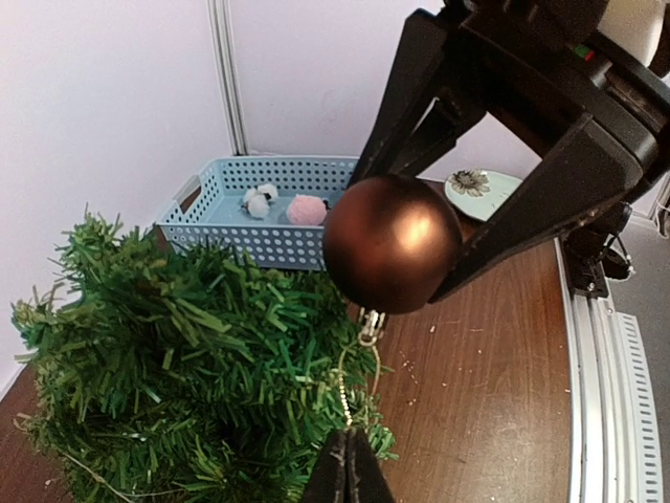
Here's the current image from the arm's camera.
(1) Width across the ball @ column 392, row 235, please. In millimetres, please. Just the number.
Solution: 42
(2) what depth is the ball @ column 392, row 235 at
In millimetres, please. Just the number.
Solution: 102
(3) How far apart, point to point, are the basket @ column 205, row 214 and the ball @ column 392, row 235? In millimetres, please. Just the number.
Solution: 559
